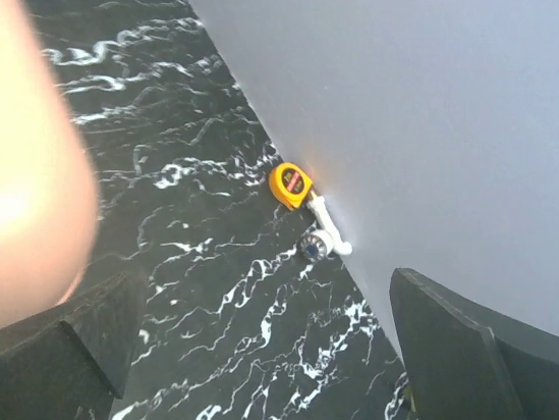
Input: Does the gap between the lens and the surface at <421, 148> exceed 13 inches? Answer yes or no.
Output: Yes
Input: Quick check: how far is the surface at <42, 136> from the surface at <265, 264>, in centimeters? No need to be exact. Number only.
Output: 37
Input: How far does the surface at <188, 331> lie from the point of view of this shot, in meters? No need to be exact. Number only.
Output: 0.47
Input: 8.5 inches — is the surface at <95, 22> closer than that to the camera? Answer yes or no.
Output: No
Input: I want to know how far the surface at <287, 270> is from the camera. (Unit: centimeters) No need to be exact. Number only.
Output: 58
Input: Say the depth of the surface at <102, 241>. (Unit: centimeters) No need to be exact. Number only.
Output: 45
